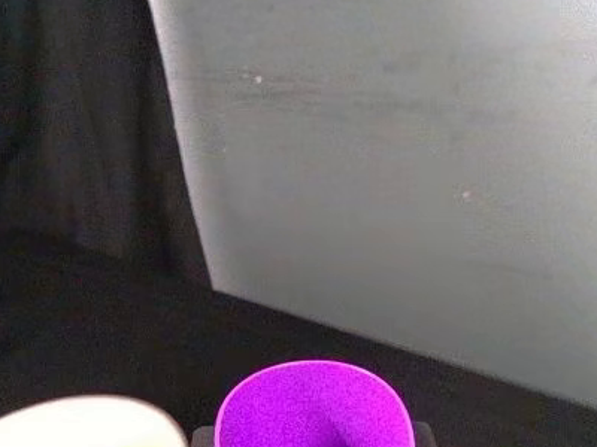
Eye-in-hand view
Input: Nearer to camera: pixel (241, 257), or pixel (441, 54)?
Output: Pixel (441, 54)
Input: Nearer to camera: pixel (485, 347), or pixel (42, 200)?
Output: Pixel (485, 347)
Input: Nearer to camera: pixel (508, 64), or pixel (488, 291)?
Output: Pixel (508, 64)
Input: distance camera pixel (541, 255)
Output: 0.695 metres
Input: Not the pixel distance, the real one: how far is pixel (541, 255) from pixel (485, 347)?
Output: 0.157 metres
Input: Roughly how far is pixel (42, 200) from pixel (441, 54) in the actual scene?
Output: 0.626 metres
Input: In three-dimensional space, how far apart are pixel (241, 257) and pixel (488, 291)?
Output: 0.433 metres
